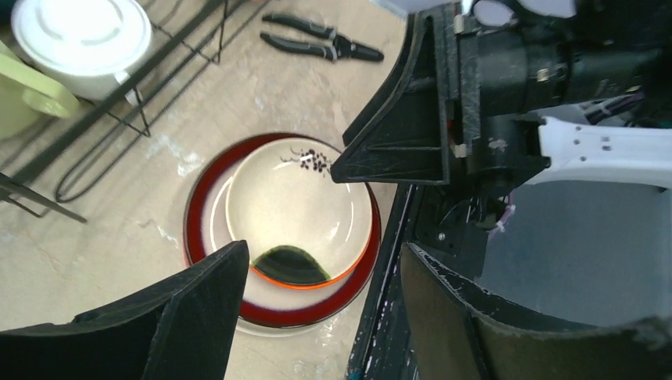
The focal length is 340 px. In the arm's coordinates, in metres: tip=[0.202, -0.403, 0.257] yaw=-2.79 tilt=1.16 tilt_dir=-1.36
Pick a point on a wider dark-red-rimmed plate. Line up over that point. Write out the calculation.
Wider dark-red-rimmed plate: at (307, 316)
Where the gripper would land: (271, 274)
Gap right in the image ≈ 0.038 m
Gap up in the image ≈ -0.038 m
Image right, in the arm's axes = (cos(yaw), sin(yaw)) = (cos(-2.79), sin(-2.79)) = (-0.939, -0.344)
Image up, in the arm's axes = (-sin(yaw), cos(yaw)) = (0.344, -0.939)
Move = gap right × image right + gap up × image up = 0.038 × (-0.939, -0.344) + (-0.038) × (0.344, -0.939) = (-0.049, 0.023) m
Target = tip + move = (0.202, -0.403) + (-0.049, 0.023) = (0.153, -0.380) m
Distance to move = √((-0.049)² + 0.023²) = 0.054 m
Lined up before moving (within 0.02 m)? 0.054 ≥ 0.02, so no
